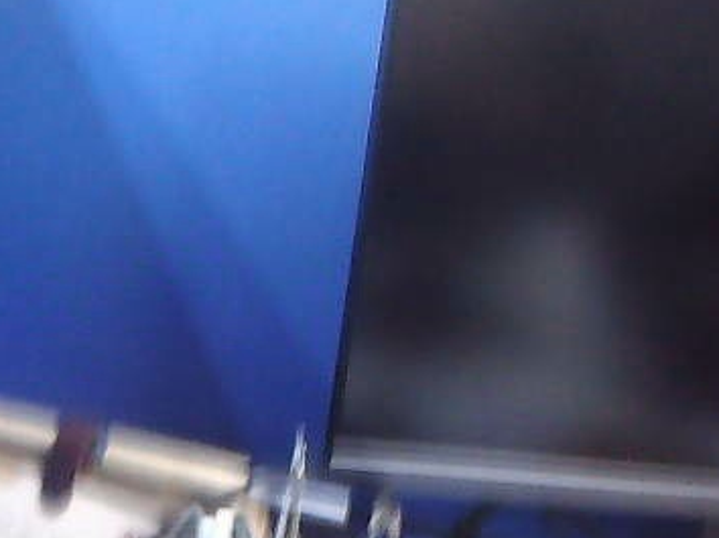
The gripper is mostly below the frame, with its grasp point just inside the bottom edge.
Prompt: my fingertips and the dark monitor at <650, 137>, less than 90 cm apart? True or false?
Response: true

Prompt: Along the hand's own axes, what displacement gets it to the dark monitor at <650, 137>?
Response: 18.2 cm to the right, 13.9 cm down, 35.2 cm forward

